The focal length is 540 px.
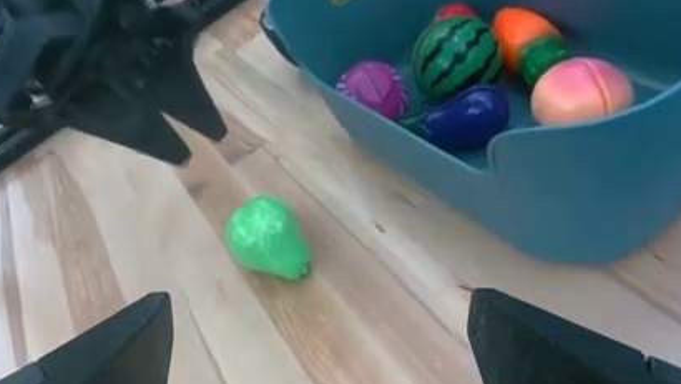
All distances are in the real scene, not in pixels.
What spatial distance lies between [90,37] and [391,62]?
261 mm

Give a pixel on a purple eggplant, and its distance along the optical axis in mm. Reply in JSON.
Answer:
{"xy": [462, 118], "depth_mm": 368}

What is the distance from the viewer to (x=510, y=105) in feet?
1.289

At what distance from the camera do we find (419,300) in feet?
1.038

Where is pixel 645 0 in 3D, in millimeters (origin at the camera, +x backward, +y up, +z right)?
(-353, 114, 180)

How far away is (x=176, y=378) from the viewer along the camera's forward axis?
1.089ft

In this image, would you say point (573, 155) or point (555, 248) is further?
point (555, 248)

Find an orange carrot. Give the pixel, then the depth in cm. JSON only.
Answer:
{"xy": [522, 30], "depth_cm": 39.3}

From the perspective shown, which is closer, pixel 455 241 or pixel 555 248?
pixel 555 248

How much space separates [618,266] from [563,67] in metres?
0.121

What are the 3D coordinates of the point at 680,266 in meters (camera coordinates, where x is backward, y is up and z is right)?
(-0.284, -0.037, 0.164)

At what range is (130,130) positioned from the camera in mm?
297

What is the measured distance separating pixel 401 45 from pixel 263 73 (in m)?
0.160

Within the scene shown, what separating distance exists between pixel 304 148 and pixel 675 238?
0.844 ft

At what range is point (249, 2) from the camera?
68.6 centimetres

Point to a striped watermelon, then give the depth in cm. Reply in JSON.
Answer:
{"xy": [455, 55], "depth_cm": 38.1}

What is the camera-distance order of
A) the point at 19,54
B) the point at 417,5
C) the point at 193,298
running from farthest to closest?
the point at 417,5 > the point at 193,298 > the point at 19,54

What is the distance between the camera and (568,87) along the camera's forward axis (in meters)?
0.329

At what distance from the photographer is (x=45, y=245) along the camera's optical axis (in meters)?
0.483

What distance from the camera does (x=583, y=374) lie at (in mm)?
76
